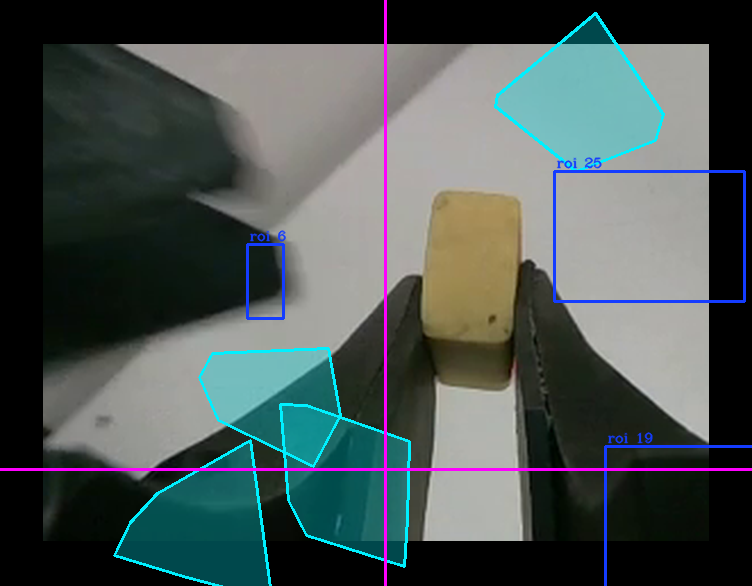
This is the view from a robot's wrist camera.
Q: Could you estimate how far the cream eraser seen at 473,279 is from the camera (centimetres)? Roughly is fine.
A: 13
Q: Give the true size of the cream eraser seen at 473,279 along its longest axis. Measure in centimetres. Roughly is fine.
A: 3
